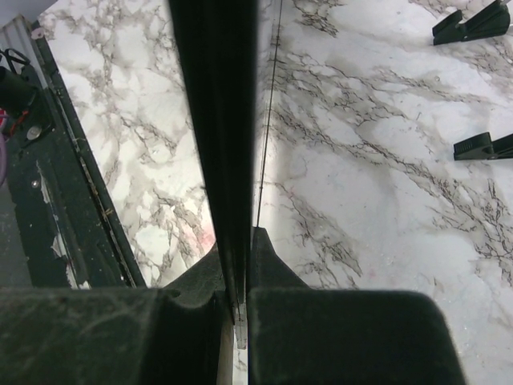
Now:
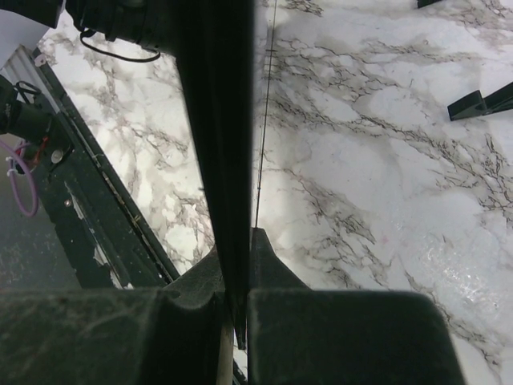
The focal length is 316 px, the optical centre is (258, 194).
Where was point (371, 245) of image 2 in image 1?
[357, 278]
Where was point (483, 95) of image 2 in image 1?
[492, 138]
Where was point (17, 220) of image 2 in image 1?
out of view
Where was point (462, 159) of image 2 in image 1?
[463, 200]
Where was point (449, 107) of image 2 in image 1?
[455, 145]
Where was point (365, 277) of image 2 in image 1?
hidden
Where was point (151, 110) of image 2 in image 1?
[145, 101]
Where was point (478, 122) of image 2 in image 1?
[482, 166]
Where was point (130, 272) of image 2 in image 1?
[89, 269]
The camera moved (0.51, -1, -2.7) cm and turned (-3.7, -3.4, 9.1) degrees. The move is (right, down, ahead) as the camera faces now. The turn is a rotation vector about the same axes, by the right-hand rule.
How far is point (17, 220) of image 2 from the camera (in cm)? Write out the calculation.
Same point in image 1: out of view, so can't triangulate
Depth ≈ 57.9 cm
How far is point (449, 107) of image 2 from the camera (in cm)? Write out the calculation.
Same point in image 1: (455, 145)
Lens distortion: small
With the camera's turn undone = (455, 145) rotated by (3.7, 3.4, -9.1) degrees = (473, 88)
Parallax in x = 473 − 449 = 24 px
Pixels from centre = 473 − 258 = 215 px
Depth = (focal length × move right − pixels from centre × move ahead) / parallax = (316 × 0.51 − 215 × (-2.7)) / 24 = (161.16 − (-580.5)) / 24 = 741.66 / 24 = 30.9 cm
